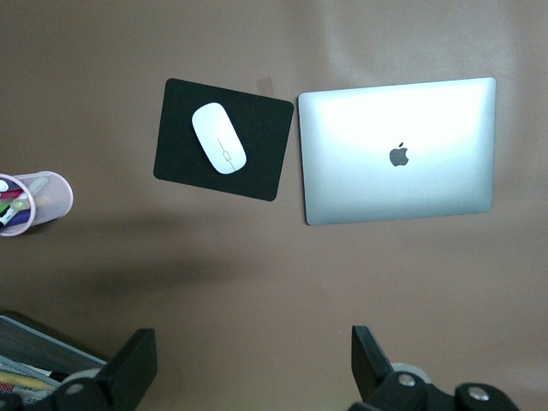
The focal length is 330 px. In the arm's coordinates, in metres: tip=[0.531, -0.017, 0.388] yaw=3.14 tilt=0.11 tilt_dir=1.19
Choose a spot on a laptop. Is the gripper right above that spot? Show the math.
Laptop: pixel (392, 151)
Going straight down, the gripper lands at: (280, 200)
Error right in the image ~ 0.178 m
Error up in the image ~ 0.076 m
Image right, in the arm's axes = (cos(yaw), sin(yaw)) = (cos(3.14), sin(3.14)) = (-1.000, 0.002)
Image up, in the arm's axes = (-sin(yaw), cos(yaw)) = (-0.002, -1.000)
Move = error right * image right + error up * image up = 0.178 * (-1.000, 0.002) + 0.076 * (-0.002, -1.000) = (-0.178, -0.076) m
New position = tip + move = (0.531, -0.017) + (-0.178, -0.076) = (0.353, -0.093) m
Distance to move = sqrt((-0.178)**2 + (-0.076)**2) = 0.194 m
Lined up (within 0.02 m)? 0.194 >= 0.02, so no
